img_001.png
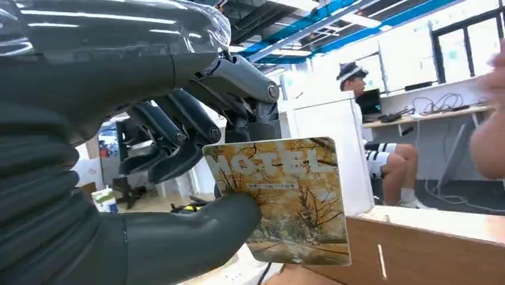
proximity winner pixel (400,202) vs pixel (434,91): pixel (400,202)
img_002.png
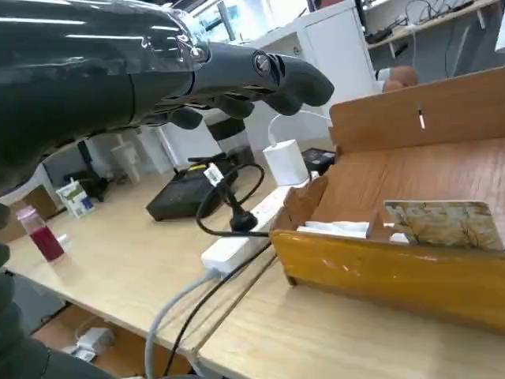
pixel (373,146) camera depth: 0.37 meters
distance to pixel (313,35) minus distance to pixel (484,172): 0.23 meters
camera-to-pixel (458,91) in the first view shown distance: 1.93 meters
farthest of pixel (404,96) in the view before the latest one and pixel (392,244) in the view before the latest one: pixel (404,96) in the view before the latest one
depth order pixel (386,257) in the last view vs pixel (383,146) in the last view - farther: pixel (383,146) in the last view
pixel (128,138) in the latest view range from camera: 1.15 meters
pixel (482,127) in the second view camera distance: 0.30 meters
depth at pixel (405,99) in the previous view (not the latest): 2.23 meters
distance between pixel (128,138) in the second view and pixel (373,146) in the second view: 0.96 meters
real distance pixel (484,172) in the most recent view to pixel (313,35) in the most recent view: 0.33 meters
